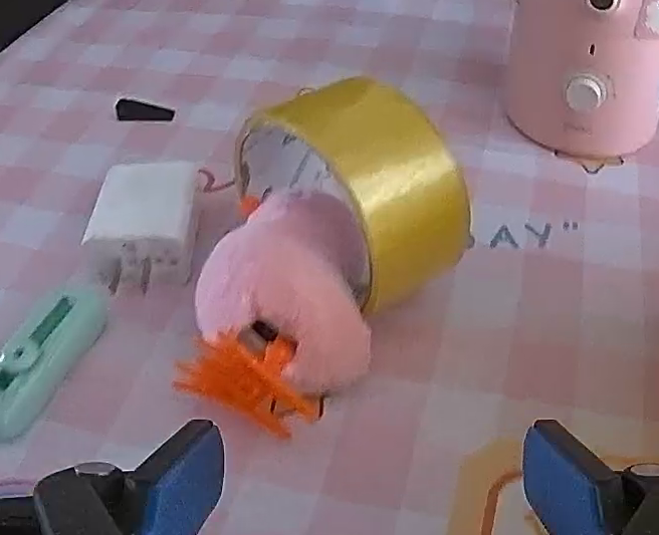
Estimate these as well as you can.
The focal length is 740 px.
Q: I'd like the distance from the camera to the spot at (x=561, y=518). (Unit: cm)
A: Roughly 10.5 cm
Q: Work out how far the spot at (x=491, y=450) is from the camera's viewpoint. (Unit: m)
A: Roughly 0.249 m
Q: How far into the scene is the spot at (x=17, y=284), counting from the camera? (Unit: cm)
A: Roughly 31.3 cm
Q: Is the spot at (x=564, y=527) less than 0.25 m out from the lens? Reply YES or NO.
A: YES
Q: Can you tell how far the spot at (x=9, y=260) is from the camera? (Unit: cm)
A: Roughly 32.4 cm
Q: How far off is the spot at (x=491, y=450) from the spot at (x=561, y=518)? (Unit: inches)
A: Roughly 5.8 in
